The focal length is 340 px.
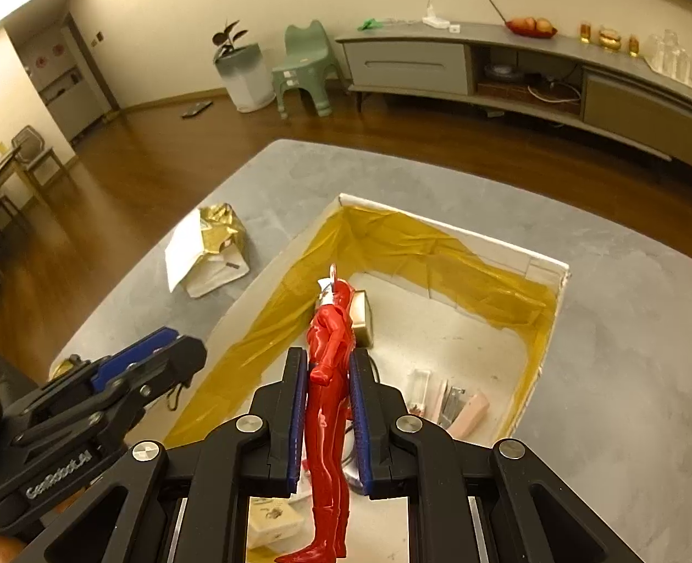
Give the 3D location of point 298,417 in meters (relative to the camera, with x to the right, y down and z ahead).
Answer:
(-0.012, 0.036, 0.085)

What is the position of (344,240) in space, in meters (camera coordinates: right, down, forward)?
(-0.001, -0.043, 0.355)

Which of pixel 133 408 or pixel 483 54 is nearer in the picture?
pixel 133 408

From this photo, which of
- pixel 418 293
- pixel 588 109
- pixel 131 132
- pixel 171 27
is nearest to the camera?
pixel 418 293

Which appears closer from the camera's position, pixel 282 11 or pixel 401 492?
pixel 401 492

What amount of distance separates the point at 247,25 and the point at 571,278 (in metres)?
2.476

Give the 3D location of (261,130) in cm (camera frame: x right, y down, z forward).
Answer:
(-49.7, -90.6, 185.2)

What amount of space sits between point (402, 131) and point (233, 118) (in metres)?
1.333

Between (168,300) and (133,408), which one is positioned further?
(168,300)

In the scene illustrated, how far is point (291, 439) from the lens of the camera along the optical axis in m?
0.077

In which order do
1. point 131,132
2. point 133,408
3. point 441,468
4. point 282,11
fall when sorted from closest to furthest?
point 441,468
point 133,408
point 282,11
point 131,132

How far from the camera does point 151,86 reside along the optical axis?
117.44 inches

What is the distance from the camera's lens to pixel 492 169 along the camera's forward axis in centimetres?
117.8

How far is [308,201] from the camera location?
0.529 m

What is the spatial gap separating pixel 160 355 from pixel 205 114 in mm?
2873

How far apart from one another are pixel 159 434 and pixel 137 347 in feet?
0.397

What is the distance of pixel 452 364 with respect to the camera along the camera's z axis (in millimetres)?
316

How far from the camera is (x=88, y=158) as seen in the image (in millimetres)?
2952

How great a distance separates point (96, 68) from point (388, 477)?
567.6cm

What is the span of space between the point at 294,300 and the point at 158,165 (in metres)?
2.235

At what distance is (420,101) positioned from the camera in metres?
1.634

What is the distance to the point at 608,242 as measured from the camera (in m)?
0.351

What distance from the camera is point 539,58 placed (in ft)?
3.670
